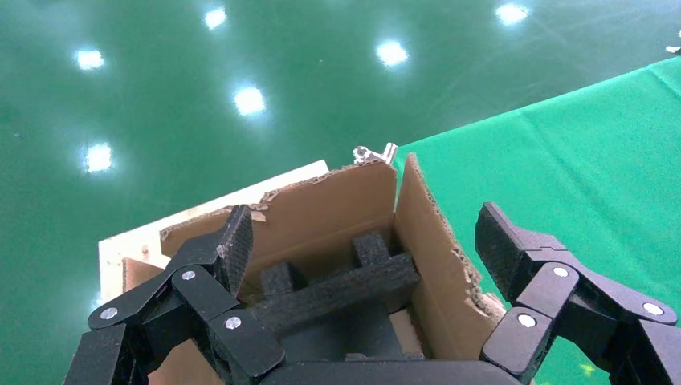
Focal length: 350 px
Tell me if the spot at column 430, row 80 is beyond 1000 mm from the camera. Nope
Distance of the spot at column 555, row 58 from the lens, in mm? Approximately 627 mm
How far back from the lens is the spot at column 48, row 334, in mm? Approximately 509 mm
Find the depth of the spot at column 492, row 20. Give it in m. Approximately 0.670 m
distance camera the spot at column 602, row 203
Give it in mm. Approximately 512 mm
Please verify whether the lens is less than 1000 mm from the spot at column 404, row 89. Yep
